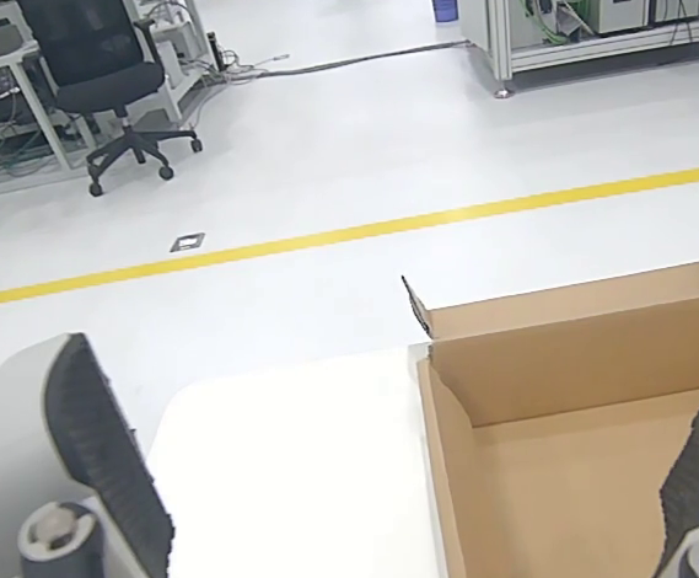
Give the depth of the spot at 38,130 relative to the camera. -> It's 149.8 inches away.
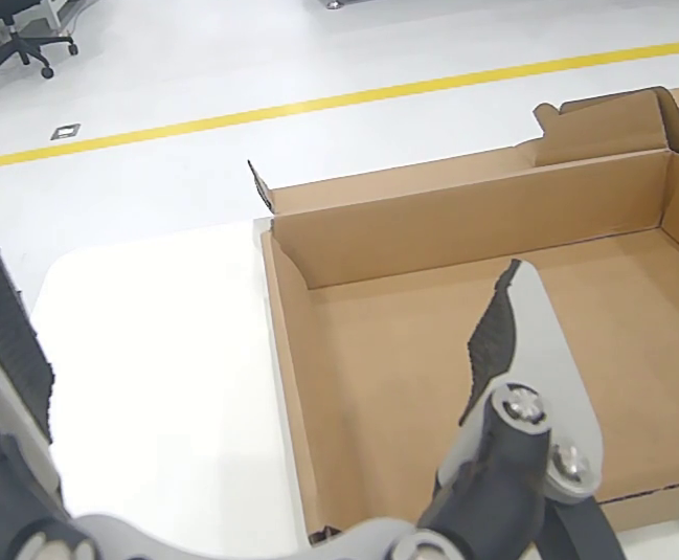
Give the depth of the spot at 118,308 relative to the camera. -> It's 16.1 inches away.
